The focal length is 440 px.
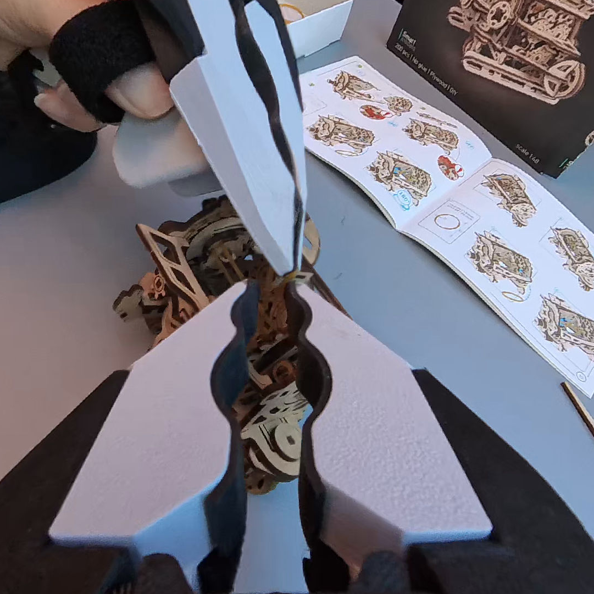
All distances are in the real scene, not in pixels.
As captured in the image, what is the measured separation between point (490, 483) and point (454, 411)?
0.054 feet

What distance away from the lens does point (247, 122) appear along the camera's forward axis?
0.429ft

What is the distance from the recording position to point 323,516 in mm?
71

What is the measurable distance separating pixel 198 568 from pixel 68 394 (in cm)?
8.9

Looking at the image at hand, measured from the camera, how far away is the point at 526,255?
1.030ft

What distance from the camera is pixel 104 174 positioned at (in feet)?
0.843

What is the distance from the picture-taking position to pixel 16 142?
22.8cm

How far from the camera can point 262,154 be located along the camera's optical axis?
134mm

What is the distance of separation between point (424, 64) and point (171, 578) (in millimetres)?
457

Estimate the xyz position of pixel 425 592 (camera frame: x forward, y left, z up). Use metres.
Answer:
(0.060, -0.018, -0.041)

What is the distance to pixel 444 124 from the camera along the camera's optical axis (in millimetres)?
373

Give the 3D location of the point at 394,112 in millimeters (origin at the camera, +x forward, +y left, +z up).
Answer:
(370, -77, 147)

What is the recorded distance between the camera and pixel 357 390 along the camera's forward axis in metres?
0.089

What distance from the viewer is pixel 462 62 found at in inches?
15.48

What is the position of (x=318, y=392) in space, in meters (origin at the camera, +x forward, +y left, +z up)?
(0.103, -0.005, -0.023)
